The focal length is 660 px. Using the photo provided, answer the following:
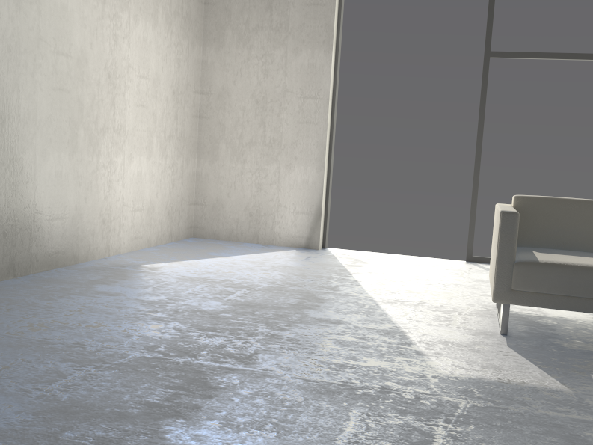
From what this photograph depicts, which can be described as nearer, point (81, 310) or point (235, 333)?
point (235, 333)

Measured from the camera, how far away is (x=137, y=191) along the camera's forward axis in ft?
16.5

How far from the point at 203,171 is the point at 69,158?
76.3 inches

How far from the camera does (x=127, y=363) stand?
94.3 inches

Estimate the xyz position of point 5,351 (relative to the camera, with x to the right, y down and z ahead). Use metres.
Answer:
(-1.07, 0.47, 2.45)

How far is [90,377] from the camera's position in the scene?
223 centimetres

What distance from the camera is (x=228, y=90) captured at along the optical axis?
5.91m

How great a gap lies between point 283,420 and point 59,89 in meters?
2.85

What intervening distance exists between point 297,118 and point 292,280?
1.97 meters

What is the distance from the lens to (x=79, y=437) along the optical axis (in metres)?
1.76

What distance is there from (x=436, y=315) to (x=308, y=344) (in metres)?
0.97

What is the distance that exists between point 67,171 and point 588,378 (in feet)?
10.4

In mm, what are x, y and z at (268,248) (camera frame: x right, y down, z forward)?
(-236, 224, 5679)

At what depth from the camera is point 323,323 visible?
3162 mm

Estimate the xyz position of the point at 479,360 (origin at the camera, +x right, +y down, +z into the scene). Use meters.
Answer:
(0.75, 0.56, 2.70)

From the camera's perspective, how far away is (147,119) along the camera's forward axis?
510 centimetres

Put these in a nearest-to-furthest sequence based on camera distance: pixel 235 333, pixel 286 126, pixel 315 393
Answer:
pixel 315 393 < pixel 235 333 < pixel 286 126

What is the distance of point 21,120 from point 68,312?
1.27 m

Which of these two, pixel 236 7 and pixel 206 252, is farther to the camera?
pixel 236 7

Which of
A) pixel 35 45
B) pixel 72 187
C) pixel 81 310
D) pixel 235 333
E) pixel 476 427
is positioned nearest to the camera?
pixel 476 427

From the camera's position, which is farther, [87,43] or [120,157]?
[120,157]

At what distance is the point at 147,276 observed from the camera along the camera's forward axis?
408cm

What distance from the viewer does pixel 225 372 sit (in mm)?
2353
